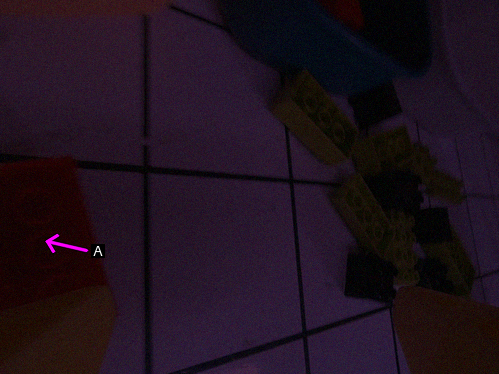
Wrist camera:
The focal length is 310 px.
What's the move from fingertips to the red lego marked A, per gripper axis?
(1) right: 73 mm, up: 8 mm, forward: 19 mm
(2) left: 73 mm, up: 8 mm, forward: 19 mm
2

